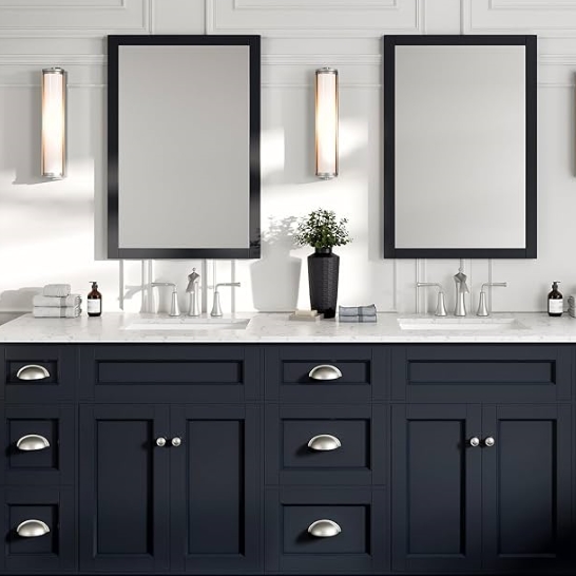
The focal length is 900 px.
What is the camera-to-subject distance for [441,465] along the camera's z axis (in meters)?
3.19

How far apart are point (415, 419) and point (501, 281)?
0.94 m

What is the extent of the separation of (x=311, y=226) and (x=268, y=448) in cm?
101

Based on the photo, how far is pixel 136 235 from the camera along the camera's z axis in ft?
12.6

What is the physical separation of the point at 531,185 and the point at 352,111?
0.82 meters

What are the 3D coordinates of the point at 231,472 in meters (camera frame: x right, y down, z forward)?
(-0.20, 0.66, 3.22)

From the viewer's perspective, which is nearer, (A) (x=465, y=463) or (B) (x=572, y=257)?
(A) (x=465, y=463)

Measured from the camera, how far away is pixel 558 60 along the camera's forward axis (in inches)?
149

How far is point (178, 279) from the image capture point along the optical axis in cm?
388

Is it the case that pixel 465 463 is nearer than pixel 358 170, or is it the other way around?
pixel 465 463

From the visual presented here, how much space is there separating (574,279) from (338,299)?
1.02 m

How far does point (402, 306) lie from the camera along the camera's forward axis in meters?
3.84

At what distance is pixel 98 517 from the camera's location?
128 inches

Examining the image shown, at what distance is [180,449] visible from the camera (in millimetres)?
3219

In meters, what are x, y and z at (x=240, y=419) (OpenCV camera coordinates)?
(-0.17, 0.47, 3.22)

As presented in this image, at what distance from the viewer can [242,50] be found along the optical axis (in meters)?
3.80

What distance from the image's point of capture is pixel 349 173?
3837 mm

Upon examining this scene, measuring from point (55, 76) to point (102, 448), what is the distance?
158 centimetres

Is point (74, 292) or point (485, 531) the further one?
point (74, 292)

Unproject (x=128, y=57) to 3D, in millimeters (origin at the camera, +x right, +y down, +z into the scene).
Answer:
(-668, -964, 3819)

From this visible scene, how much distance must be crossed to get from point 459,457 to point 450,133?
1.39m
